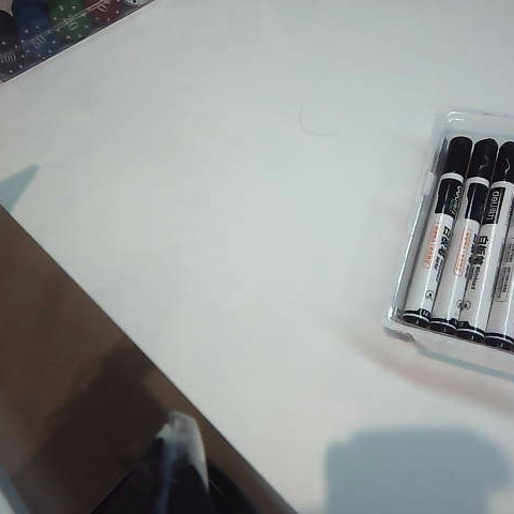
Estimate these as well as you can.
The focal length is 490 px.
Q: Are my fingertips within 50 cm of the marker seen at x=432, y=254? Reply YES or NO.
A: YES
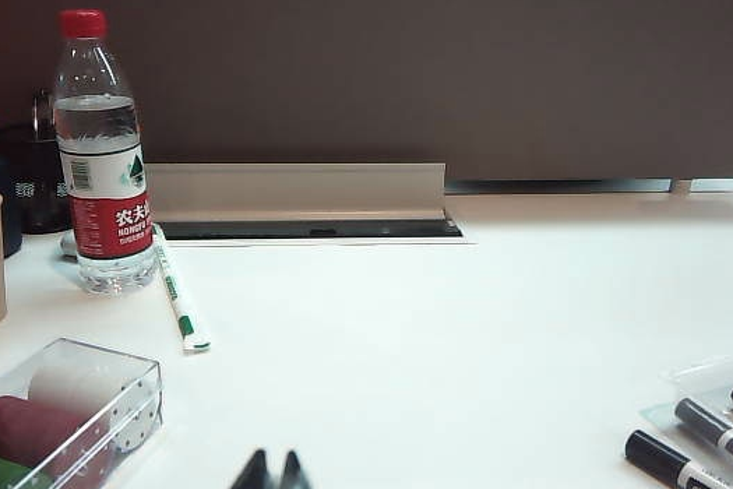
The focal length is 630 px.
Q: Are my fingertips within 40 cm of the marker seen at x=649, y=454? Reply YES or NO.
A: YES
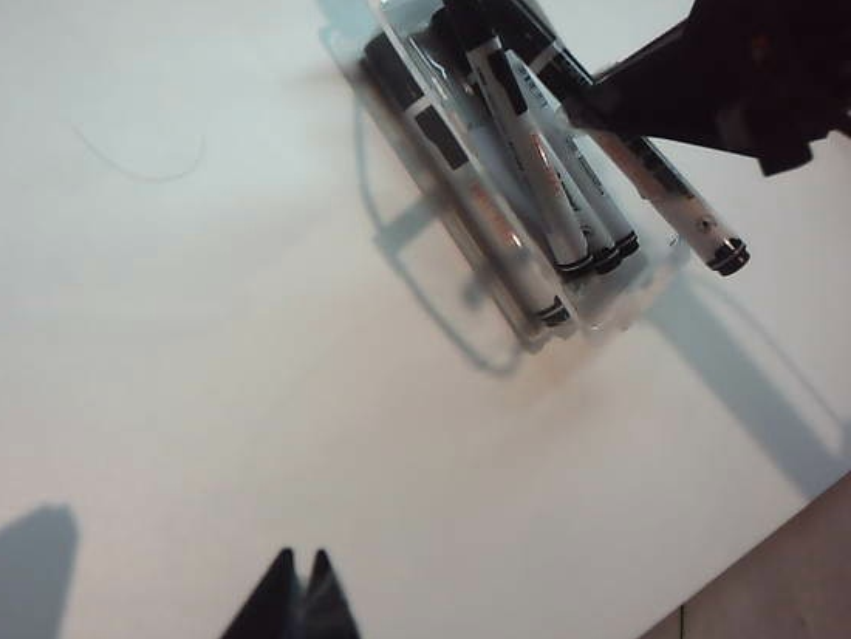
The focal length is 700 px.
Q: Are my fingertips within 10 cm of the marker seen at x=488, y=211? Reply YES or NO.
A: NO
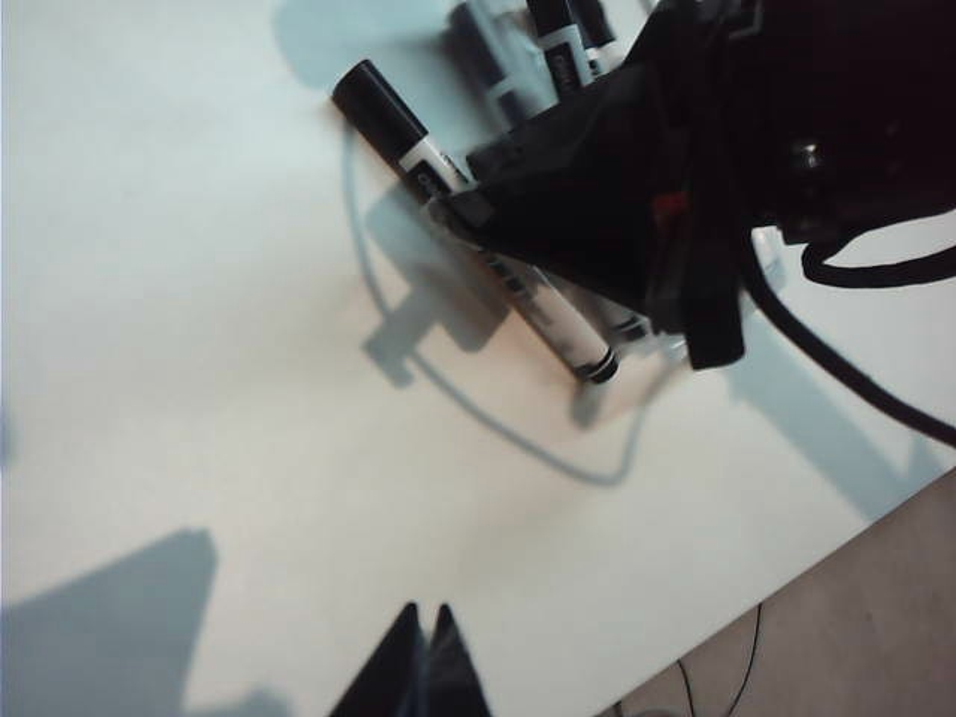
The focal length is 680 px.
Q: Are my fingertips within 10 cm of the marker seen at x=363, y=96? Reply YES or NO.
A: NO
